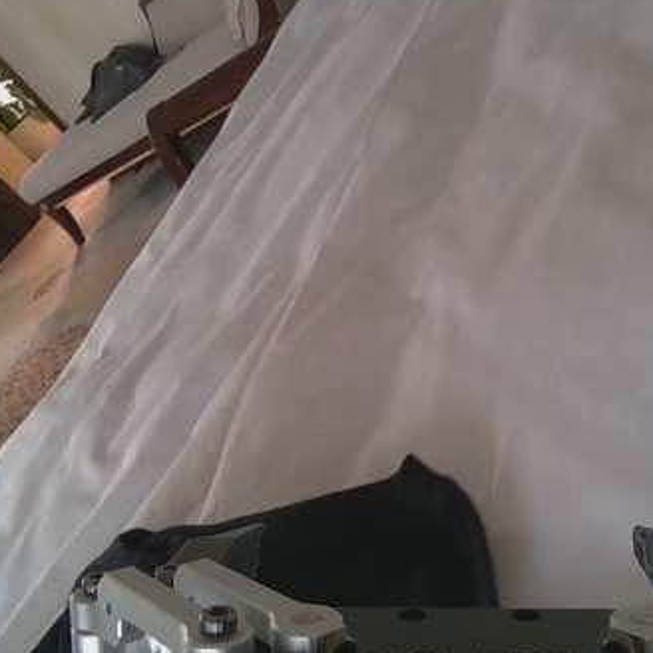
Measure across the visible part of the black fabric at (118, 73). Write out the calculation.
Physical size ≈ 39.7 cm
Edges: (83, 102), (149, 48)
Size in pixels = sqrt((149 - 83)^2 + (102 - 48)^2) = 85 px
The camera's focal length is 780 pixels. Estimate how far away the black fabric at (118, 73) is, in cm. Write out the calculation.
Depth = focal length * physical size / size in pixels = 780 * 39.7 / 85 = 364.3 cm
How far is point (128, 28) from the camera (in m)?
3.59
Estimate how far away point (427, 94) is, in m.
0.64
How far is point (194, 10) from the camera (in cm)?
332.4
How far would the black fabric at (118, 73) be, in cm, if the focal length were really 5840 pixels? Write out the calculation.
Depth = focal length * physical size / size in pixels = 5840 * 39.7 / 85 = 2727.6 cm
